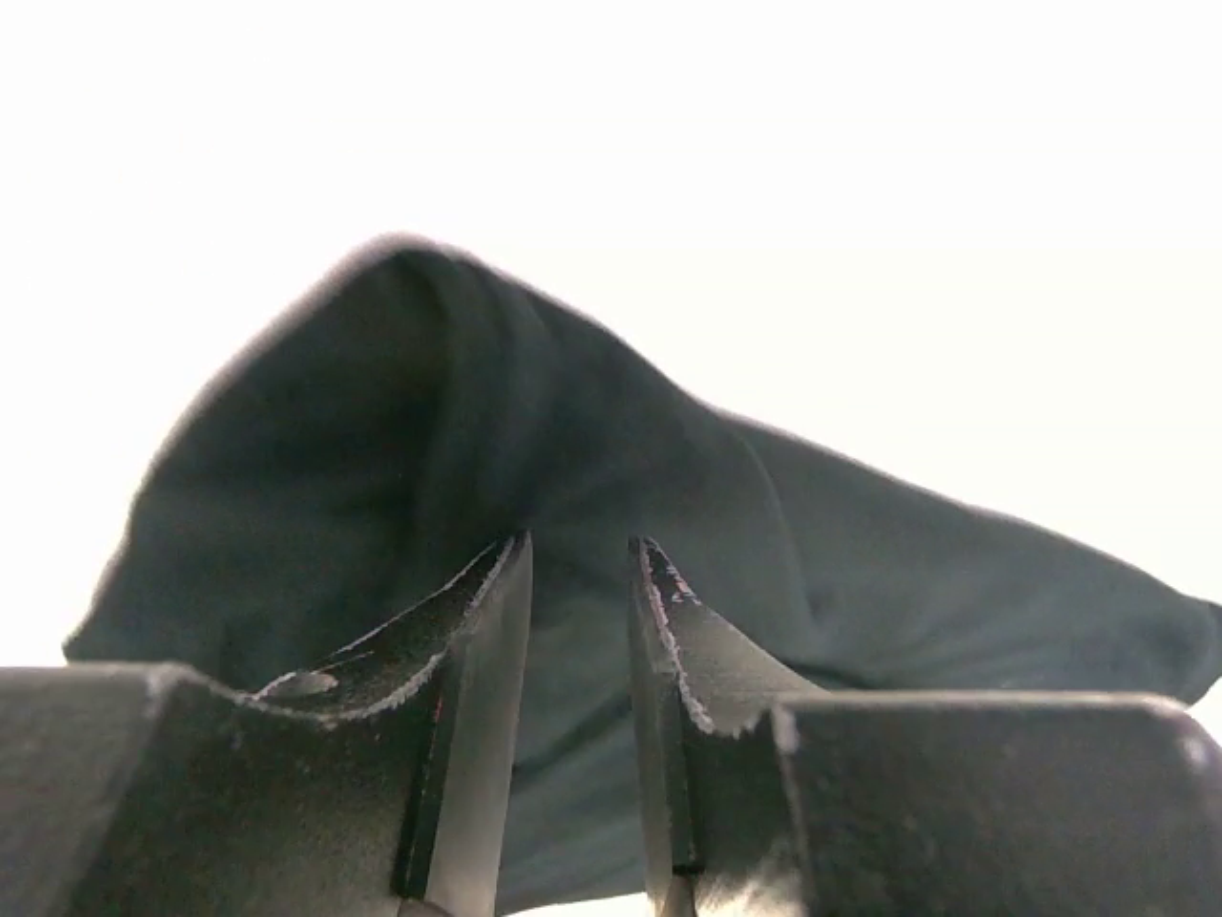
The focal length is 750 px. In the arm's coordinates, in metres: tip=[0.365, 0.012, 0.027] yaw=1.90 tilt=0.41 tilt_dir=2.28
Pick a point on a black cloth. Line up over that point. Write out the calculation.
Black cloth: pixel (430, 411)
Where the gripper would land: (560, 514)
Offset right in the picture ~ -0.022 m
Offset up in the picture ~ 0.032 m
Picture right, in the arm's axes = (cos(yaw), sin(yaw)) = (cos(1.90), sin(1.90)) = (-0.323, 0.946)
Picture up, in the arm's axes = (-sin(yaw), cos(yaw)) = (-0.946, -0.323)
Move = offset right * picture right + offset up * picture up = -0.022 * (-0.323, 0.946) + 0.032 * (-0.946, -0.323) = (-0.023, -0.031) m
Goal = tip + move = (0.365, 0.012) + (-0.023, -0.031) = (0.342, -0.019) m
Distance to move = sqrt((-0.023)**2 + (-0.031)**2) = 0.039 m
Lined up before the move (within 0.02 m)? 0.039 >= 0.02, so no
